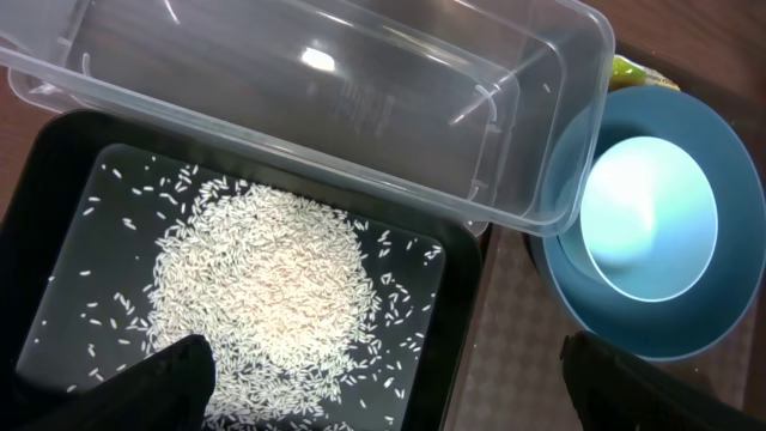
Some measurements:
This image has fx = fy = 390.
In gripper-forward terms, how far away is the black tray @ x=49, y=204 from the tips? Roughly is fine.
138 millimeters
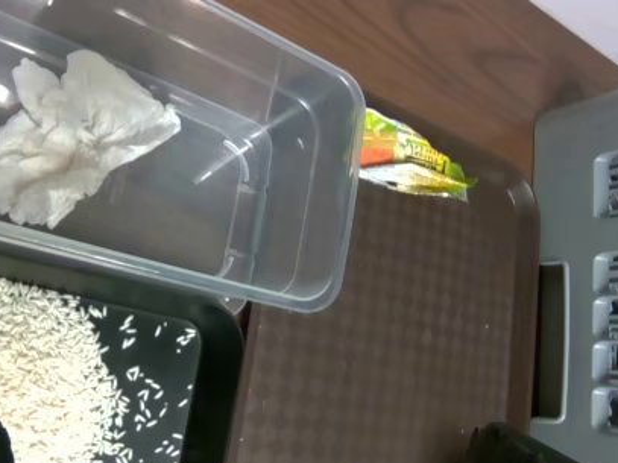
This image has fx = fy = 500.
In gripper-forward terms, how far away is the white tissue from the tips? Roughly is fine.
210 millimeters
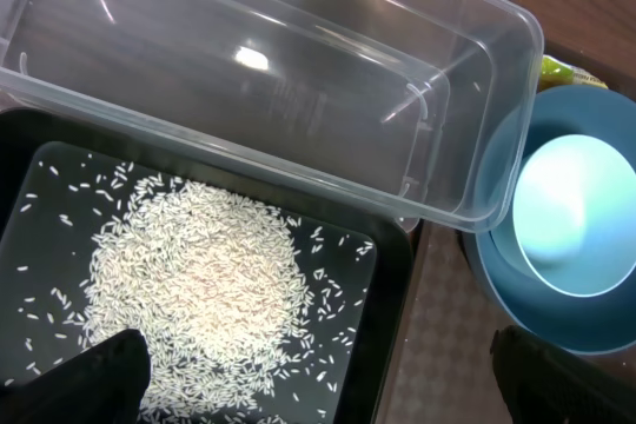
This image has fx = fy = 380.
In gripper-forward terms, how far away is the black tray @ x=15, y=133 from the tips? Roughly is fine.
160 millimeters
